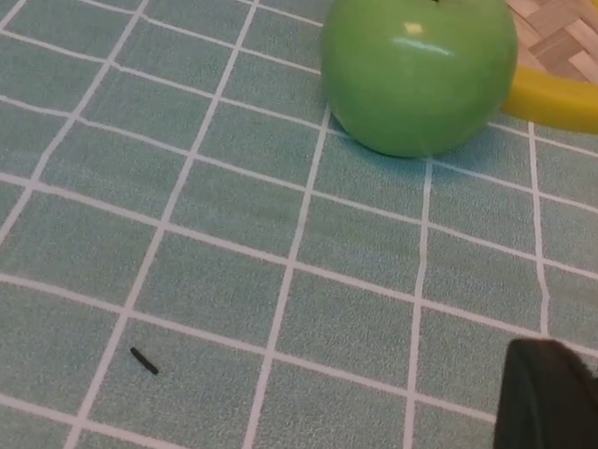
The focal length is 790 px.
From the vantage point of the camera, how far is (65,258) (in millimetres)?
262

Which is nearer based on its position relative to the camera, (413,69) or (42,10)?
(413,69)

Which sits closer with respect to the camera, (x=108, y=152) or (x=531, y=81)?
(x=108, y=152)

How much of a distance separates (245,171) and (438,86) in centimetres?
8.1

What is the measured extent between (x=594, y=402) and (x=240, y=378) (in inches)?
6.49

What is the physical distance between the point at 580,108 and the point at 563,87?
0.49 inches

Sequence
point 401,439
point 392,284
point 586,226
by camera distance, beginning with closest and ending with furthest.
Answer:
point 401,439 < point 392,284 < point 586,226

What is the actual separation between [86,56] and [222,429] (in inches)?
7.00

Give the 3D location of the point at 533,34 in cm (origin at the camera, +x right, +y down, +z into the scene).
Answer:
(11.3, -9.1, 38.1)

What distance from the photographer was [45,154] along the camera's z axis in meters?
0.291

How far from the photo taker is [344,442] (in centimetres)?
24.3

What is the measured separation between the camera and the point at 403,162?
0.336 metres

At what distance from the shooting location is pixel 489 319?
0.290 metres

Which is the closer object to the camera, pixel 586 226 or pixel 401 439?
pixel 401 439

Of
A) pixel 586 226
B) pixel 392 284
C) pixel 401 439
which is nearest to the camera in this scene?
pixel 401 439

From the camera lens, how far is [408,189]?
0.325 meters

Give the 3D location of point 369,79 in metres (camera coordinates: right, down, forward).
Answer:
(0.027, -0.055, 0.297)

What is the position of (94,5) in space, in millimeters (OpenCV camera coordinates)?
(-94, -101, 359)

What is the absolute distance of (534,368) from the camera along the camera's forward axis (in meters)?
0.103

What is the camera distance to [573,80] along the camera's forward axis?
37.3 cm

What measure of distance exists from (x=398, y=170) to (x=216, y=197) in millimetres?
82

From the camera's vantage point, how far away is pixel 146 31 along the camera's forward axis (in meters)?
0.354

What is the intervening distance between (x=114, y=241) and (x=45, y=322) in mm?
39
